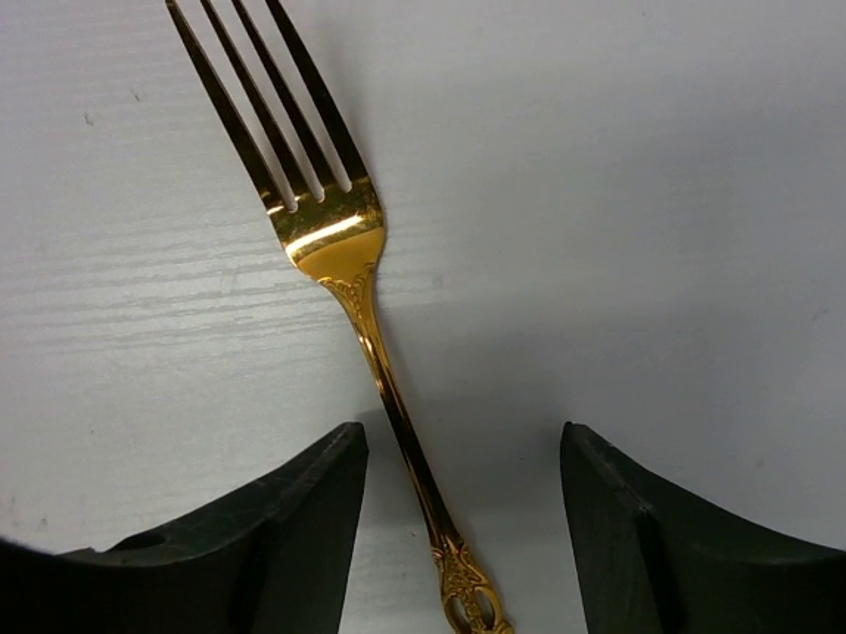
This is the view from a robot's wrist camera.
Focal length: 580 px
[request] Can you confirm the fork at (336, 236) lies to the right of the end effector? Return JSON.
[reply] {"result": false}
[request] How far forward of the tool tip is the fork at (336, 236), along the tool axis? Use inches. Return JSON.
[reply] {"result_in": 1.2}
